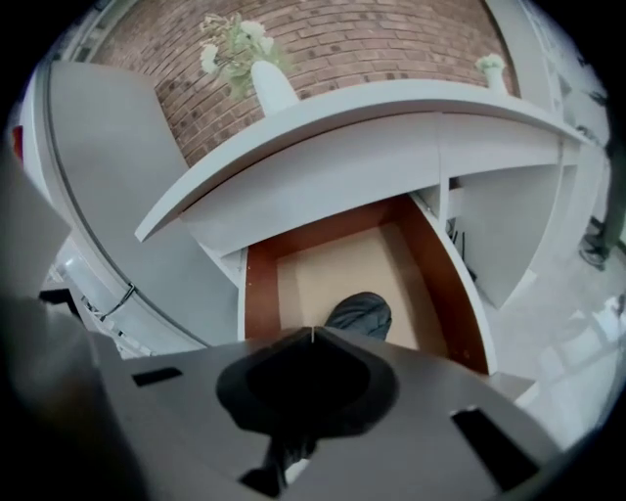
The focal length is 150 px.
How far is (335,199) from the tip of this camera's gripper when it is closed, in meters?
0.118

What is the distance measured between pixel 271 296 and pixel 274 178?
0.212 m

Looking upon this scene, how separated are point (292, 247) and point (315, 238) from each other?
0.052 m

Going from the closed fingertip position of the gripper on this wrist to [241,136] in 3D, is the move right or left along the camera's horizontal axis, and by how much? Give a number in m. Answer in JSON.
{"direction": "left", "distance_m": 0.035}

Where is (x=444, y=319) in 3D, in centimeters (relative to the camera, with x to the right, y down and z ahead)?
(19.2, 10.0, 16.6)

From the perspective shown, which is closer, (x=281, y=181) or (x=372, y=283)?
(x=281, y=181)

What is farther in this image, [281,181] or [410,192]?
[410,192]

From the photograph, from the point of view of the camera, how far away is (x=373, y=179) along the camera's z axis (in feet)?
0.436

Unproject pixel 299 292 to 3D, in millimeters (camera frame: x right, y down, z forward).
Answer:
(-29, 78, 283)

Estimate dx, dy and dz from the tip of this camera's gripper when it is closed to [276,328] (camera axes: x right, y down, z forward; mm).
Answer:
(-62, 85, 141)

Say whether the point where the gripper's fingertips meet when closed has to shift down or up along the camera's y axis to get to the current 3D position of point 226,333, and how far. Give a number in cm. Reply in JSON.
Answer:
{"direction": "down", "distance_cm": 25.2}

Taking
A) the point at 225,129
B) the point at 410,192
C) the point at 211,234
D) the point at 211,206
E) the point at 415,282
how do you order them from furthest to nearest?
the point at 225,129 → the point at 415,282 → the point at 410,192 → the point at 211,234 → the point at 211,206

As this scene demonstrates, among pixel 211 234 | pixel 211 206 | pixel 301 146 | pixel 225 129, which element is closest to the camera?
pixel 301 146

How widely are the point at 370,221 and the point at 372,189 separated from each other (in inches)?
5.88

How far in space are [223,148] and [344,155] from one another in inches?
3.88

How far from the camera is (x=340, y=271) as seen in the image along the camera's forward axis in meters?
0.275

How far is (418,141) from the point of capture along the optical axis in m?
0.106

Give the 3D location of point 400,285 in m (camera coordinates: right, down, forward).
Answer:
(0.147, 0.057, 0.229)

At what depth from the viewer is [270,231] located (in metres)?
0.168

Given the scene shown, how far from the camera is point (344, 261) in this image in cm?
28.2

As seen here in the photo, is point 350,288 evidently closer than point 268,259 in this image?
Yes

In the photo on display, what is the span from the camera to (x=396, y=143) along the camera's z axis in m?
0.110

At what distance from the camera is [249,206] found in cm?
14.7

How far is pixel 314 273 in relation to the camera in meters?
0.291

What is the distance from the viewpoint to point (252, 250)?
257 mm

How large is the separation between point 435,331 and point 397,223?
207mm

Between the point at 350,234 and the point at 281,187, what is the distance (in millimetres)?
200
